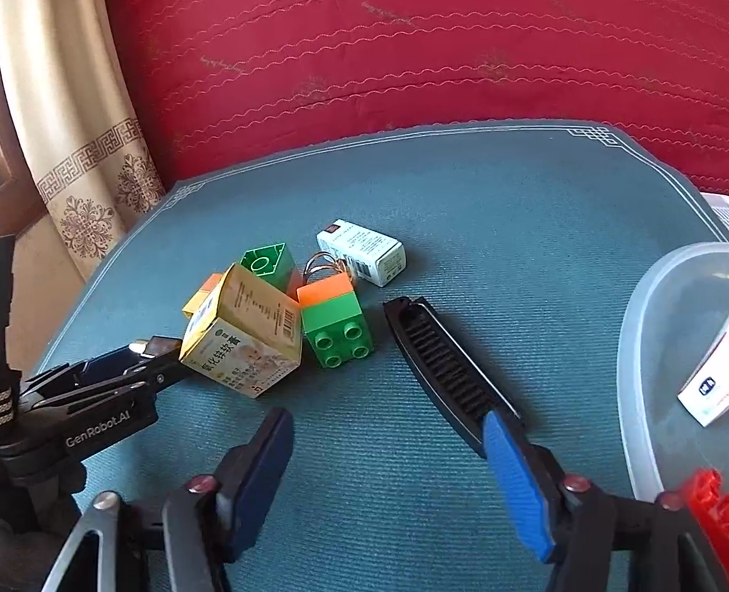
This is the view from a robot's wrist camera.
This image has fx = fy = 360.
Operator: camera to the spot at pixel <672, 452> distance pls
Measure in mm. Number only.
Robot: 102
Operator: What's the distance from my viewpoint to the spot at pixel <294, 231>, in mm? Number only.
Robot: 323
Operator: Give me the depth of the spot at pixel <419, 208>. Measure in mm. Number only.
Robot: 302
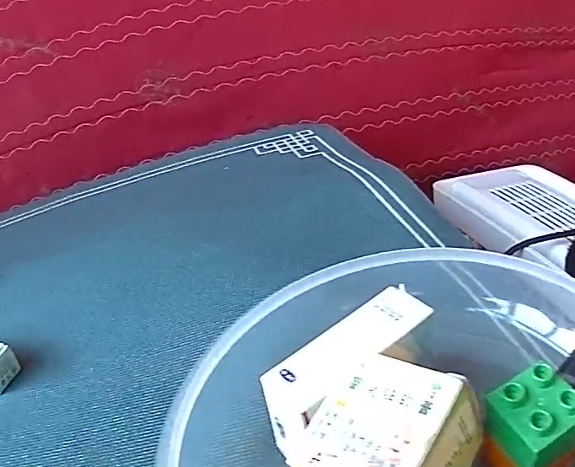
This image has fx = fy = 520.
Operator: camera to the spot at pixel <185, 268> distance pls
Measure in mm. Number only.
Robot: 374
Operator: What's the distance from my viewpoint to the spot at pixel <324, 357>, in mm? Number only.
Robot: 193
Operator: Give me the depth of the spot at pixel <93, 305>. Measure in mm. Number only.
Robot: 349
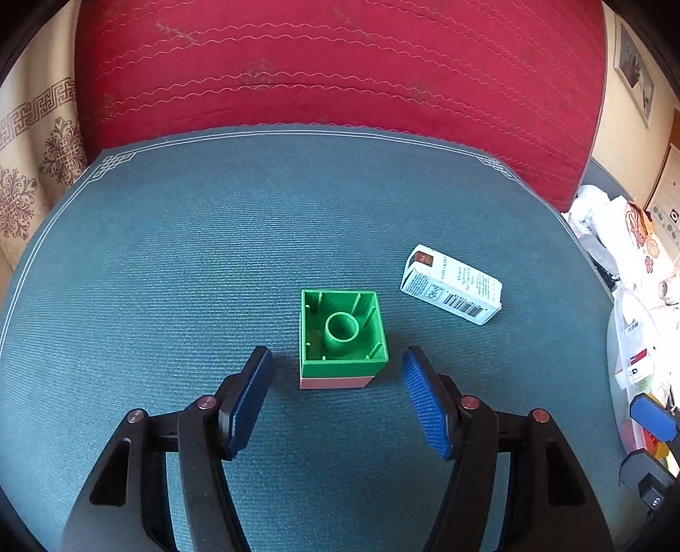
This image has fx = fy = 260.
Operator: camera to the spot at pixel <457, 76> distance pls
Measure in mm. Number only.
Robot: 377
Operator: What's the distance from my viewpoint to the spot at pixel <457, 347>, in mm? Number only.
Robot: 143
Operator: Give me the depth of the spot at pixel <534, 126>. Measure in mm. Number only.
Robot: 479
